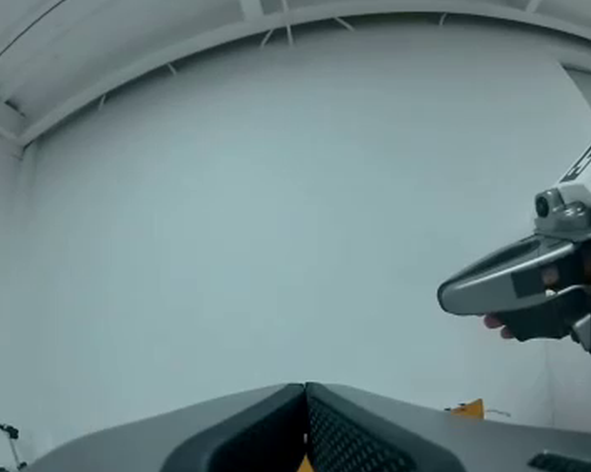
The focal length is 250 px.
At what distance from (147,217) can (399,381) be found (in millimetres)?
1503

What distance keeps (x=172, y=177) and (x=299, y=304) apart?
0.992 metres

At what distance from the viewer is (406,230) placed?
3.663ft

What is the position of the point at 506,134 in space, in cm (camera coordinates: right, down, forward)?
(126.2, -65.1, 121.9)

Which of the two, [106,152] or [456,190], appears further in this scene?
[106,152]

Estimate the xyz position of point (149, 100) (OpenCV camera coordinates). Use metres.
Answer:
(-1.031, -0.978, 1.578)

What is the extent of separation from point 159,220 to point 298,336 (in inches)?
37.05

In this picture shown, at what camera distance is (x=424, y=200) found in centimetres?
115.1

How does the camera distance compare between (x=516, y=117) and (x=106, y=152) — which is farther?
(x=106, y=152)

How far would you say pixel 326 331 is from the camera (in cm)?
102.3

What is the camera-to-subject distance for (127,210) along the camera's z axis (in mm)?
1331

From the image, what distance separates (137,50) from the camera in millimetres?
1460

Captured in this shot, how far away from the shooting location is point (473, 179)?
1.157 m

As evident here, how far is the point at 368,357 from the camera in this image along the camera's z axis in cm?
96.2

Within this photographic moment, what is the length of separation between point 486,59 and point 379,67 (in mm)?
920

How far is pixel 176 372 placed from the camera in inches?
41.02

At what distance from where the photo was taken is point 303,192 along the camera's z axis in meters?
1.232

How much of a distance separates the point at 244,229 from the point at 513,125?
1738 millimetres

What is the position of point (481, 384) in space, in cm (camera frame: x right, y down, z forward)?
(83.3, 64.7, 84.8)

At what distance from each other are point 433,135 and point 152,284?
1.687 meters

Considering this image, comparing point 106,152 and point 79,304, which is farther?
point 106,152
